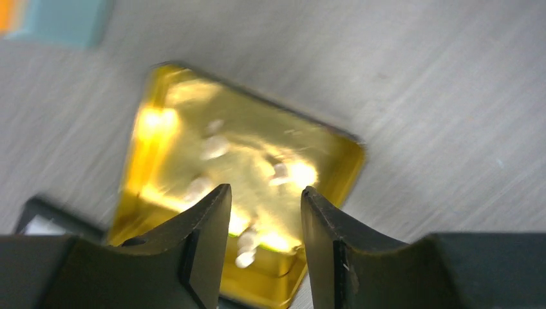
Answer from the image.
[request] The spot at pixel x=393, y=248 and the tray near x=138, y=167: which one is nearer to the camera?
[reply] the spot at pixel x=393, y=248
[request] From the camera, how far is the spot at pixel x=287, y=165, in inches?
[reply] 10.4 inches
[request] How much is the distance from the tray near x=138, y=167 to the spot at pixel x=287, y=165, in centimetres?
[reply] 14.0 centimetres
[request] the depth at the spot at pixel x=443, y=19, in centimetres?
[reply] 22.9 centimetres
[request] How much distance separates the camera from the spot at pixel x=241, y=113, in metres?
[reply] 0.255 metres
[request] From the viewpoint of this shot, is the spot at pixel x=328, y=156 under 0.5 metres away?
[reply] yes
